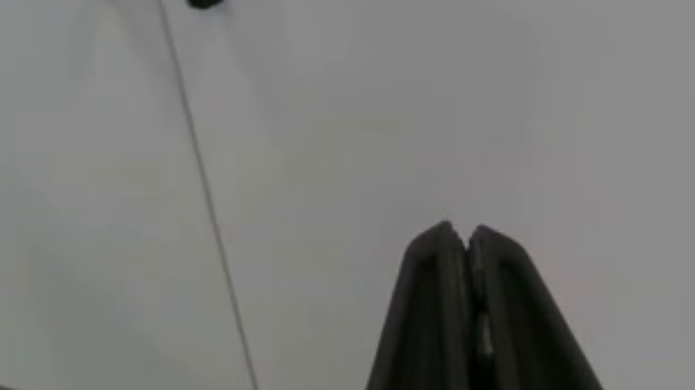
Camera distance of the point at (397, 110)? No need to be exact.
Around 46cm.
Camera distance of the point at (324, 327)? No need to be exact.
Around 60cm.
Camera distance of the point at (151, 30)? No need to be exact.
Around 52cm.
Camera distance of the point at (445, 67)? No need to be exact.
Around 43cm.
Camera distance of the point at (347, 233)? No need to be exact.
Around 53cm.
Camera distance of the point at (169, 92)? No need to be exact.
Around 55cm.
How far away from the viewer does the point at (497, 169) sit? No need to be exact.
Estimated at 46cm.
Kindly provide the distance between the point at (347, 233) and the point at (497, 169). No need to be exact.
Somewhere around 13cm.
